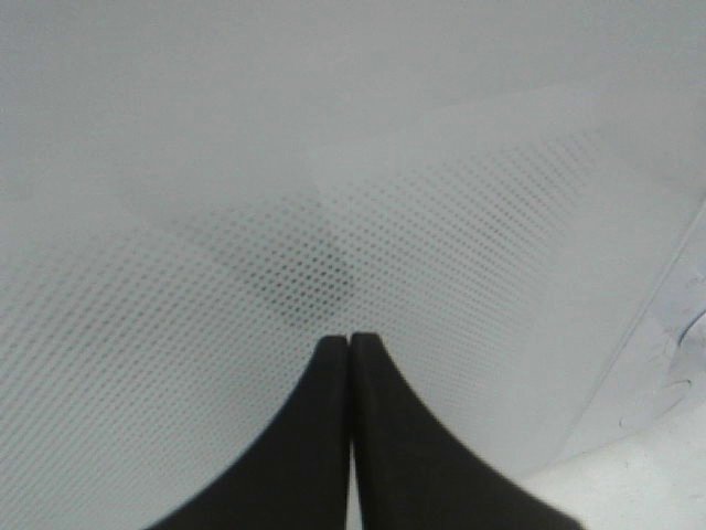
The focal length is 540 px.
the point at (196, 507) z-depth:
6 centimetres
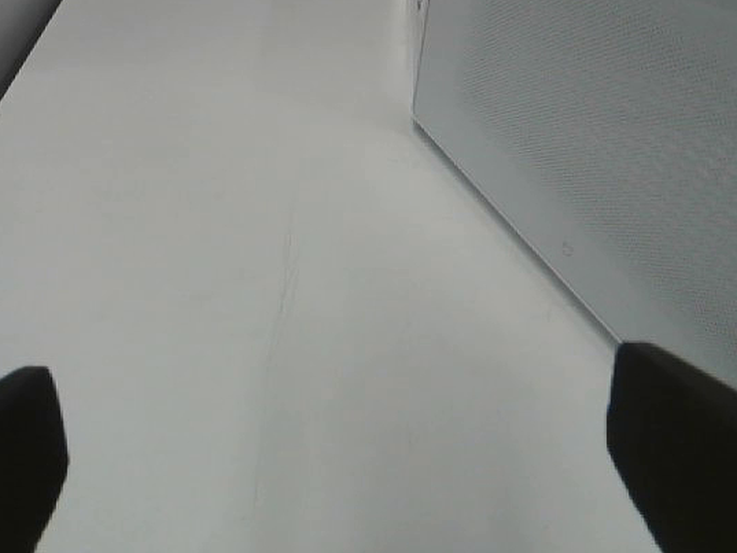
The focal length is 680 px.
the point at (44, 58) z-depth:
61 centimetres
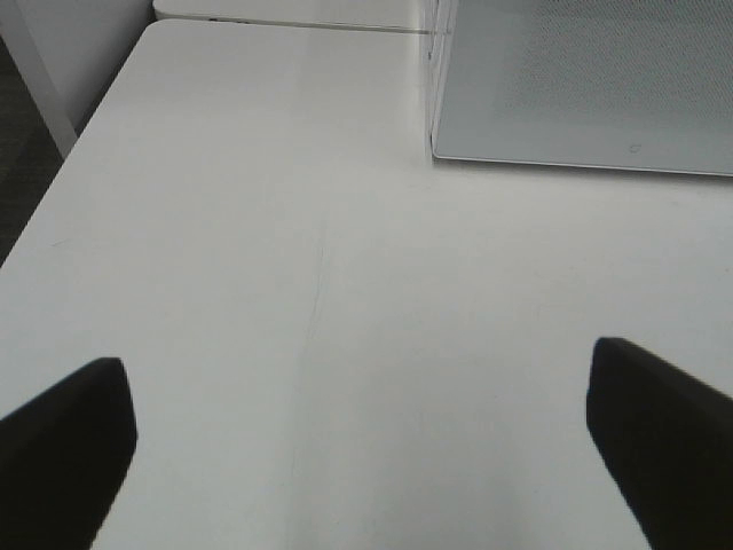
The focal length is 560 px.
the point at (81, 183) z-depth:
54 centimetres
